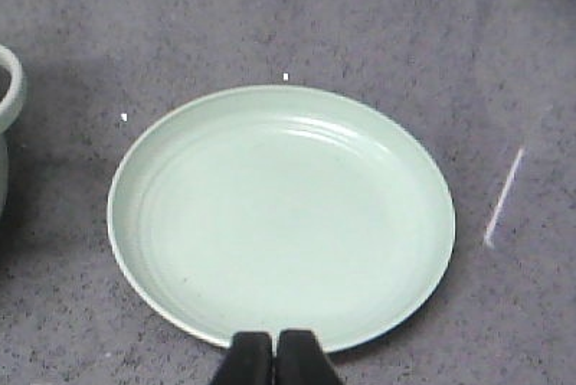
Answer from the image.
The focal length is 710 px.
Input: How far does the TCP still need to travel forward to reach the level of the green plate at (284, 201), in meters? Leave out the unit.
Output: 0.310
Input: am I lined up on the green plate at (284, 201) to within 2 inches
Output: no
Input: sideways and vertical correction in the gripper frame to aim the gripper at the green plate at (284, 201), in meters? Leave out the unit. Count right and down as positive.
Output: (0.008, 0.085)
